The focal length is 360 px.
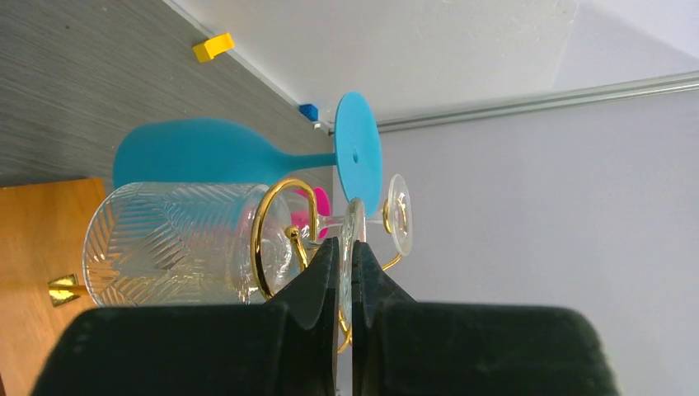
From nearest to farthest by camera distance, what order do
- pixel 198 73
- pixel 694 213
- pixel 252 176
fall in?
1. pixel 252 176
2. pixel 198 73
3. pixel 694 213

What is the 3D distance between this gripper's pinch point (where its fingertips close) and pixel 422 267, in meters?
0.820

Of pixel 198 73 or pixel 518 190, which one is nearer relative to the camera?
pixel 198 73

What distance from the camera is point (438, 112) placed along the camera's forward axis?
0.951 meters

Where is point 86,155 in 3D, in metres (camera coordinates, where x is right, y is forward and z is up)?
(-0.297, 0.398, 0.049)

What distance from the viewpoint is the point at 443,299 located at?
2.944 ft

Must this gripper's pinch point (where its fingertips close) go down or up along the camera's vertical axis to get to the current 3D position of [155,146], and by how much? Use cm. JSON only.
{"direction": "up", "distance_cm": 5.3}

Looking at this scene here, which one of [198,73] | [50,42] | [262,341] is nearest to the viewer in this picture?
[262,341]

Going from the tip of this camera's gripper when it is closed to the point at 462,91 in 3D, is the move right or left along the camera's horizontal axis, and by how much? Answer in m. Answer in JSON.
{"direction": "right", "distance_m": 0.271}

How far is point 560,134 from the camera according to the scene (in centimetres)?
86.3

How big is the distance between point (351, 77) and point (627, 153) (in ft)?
2.136

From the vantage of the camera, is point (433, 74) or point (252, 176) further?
point (433, 74)

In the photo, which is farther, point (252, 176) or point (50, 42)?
point (50, 42)

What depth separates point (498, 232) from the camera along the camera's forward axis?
878mm

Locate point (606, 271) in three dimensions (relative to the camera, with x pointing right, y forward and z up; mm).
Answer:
(570, 782, -160)

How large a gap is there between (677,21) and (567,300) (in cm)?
57.4

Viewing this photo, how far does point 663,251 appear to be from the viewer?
0.751 meters

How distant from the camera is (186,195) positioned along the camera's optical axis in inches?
6.12

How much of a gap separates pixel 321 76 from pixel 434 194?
0.423 meters

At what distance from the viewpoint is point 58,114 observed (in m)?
0.374

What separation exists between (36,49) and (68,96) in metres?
0.050

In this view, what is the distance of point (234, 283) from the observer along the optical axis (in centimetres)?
14.3

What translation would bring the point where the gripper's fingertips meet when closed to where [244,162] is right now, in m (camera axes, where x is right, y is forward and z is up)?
(-0.064, 0.079, 0.042)

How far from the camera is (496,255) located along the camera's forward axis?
87.0 cm

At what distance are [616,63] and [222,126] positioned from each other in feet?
2.768

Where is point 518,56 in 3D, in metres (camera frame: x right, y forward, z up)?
(0.338, 0.709, 0.285)

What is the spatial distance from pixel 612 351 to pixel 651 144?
18.29 inches
